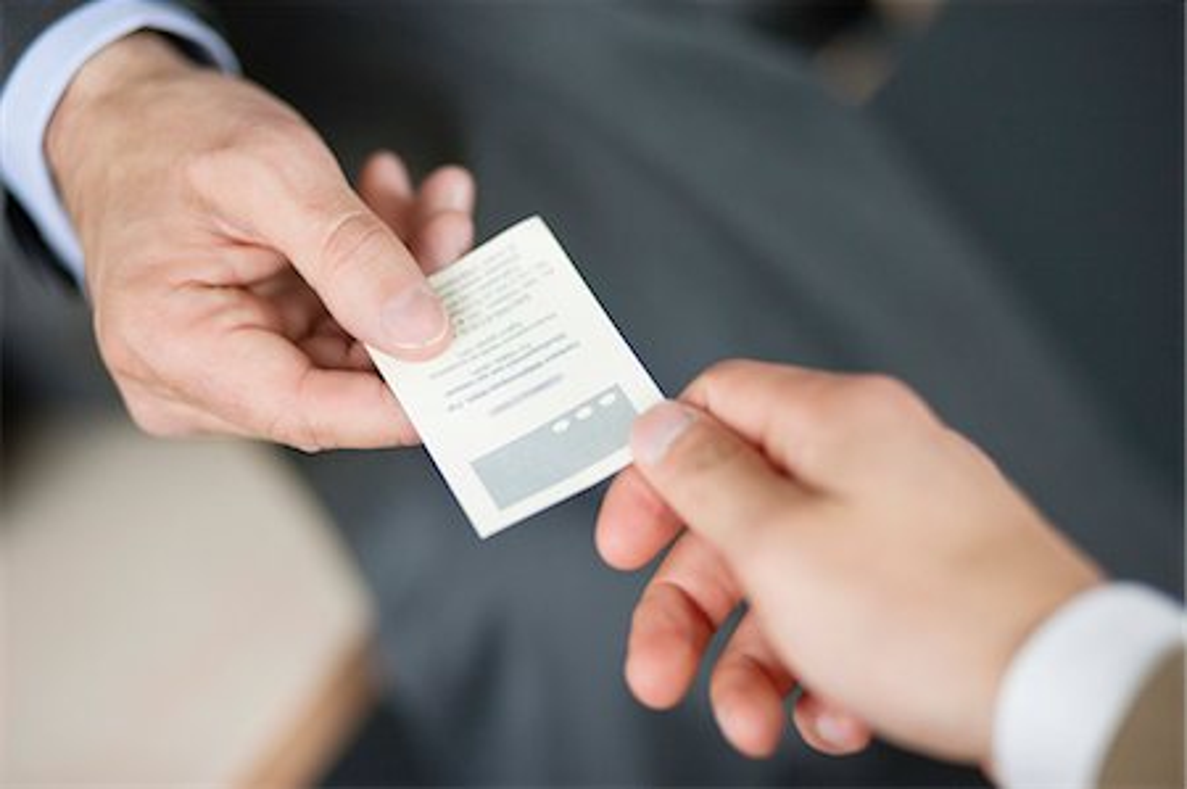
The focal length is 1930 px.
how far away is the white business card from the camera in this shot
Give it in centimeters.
50.7cm
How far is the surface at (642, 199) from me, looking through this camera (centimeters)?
70.9cm
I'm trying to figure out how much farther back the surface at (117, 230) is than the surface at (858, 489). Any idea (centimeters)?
11.1cm
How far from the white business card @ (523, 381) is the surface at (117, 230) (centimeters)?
14.1cm
